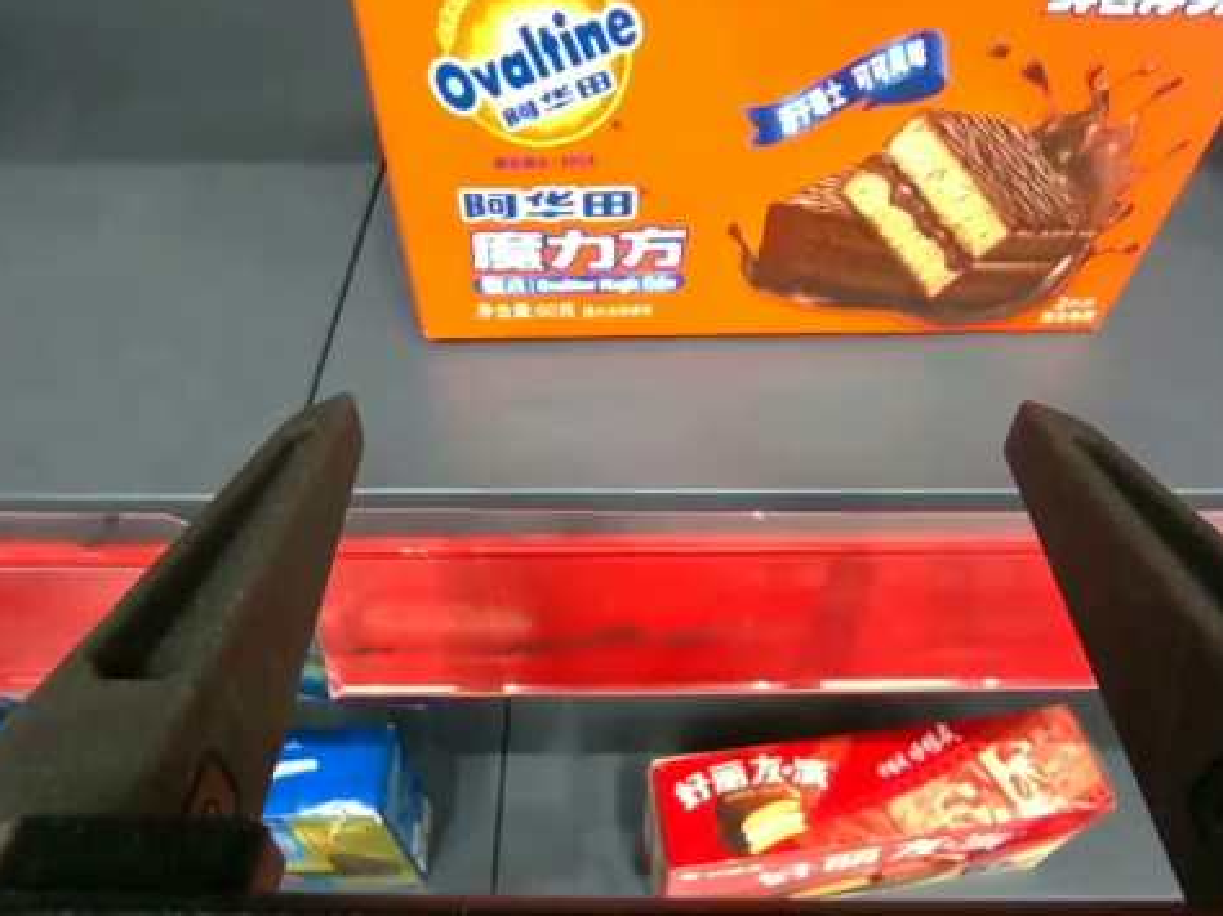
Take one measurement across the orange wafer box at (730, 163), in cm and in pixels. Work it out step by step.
Real size ~ 18.0 cm
Opposite edges: (388, 163), (1195, 163)
Size in the image = 1195 - 388 = 807 px
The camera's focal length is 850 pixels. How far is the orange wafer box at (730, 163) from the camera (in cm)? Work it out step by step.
Distance from the camera = focal length * real size / size in the image = 850 * 18.0 / 807 = 19.0 cm
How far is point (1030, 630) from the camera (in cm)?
19.8
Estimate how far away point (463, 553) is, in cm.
18.7
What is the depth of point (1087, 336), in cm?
22.9
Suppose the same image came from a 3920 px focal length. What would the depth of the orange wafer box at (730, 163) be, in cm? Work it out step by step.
Distance from the camera = focal length * real size / size in the image = 3920 * 18.0 / 807 = 87.4 cm
